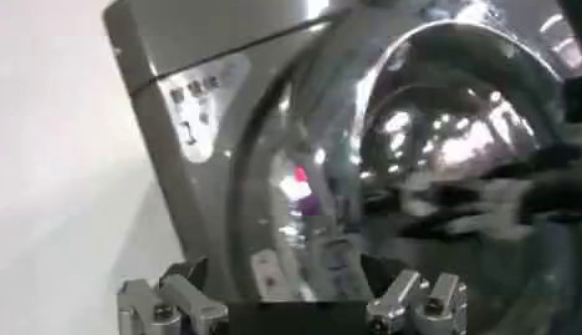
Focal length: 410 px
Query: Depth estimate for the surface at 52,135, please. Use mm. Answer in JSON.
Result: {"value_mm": 1163}
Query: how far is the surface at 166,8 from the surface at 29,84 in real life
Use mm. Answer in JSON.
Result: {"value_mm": 892}
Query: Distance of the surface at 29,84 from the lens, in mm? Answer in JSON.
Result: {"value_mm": 1173}
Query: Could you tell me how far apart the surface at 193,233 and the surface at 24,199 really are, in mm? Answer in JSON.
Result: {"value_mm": 878}
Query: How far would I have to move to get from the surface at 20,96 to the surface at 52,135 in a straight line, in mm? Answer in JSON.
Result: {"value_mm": 152}
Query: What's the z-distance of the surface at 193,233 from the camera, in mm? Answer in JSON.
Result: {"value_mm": 511}
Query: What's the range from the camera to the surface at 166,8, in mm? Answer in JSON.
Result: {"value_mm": 531}
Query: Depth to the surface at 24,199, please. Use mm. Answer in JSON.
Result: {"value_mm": 1116}
